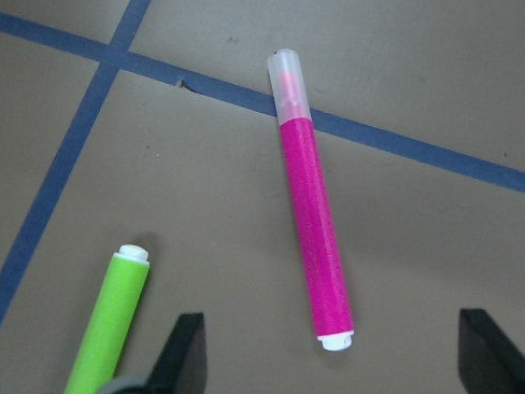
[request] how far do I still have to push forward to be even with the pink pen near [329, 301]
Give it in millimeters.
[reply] 44 mm
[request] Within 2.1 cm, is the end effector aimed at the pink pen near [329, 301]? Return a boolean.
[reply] true
